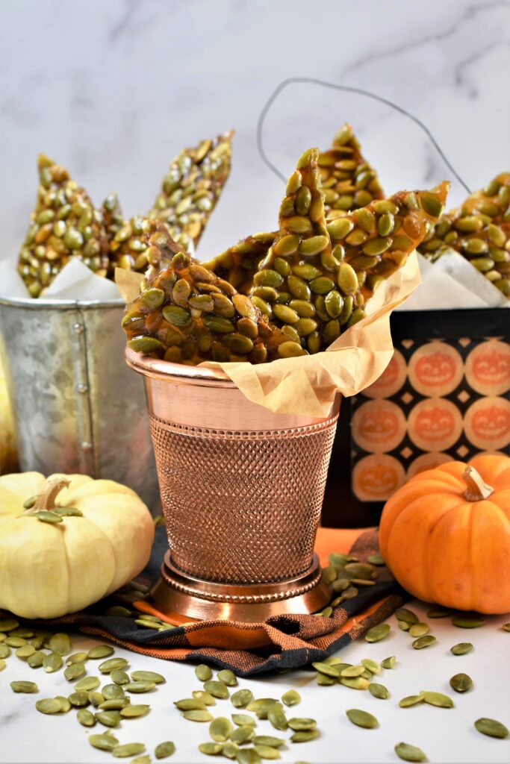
Is pixel (x=107, y=339) located more distant from the camera compared to the brown parchment paper liner?
Answer: yes
Guess how far the copper cup base is from the lens. (Unit: centimetres) Number only.
Answer: 60.0
How far do you reckon the copper cup base at (x=238, y=596) is from the textured copper cup at (x=234, y=497)? (Unit: centimetres) Number only.
Answer: 4.3
Checking: how far is the copper cup rim from my camera right now? (Unit: centimetres) Number only.
Answer: 57.1
need distance the copper cup rim at (x=177, y=371) to the brown parchment paper liner at (x=324, y=367)
(Unit: centimetres) Number only.
Answer: 5.8
How far does the camera sit from pixel (x=13, y=68)? (Unit: centimetres) Number only.
Answer: 87.7
What's the distance to the textured copper cup at (x=234, y=497) from the camera position? (Unit: centimetres) Number only.
Answer: 58.8
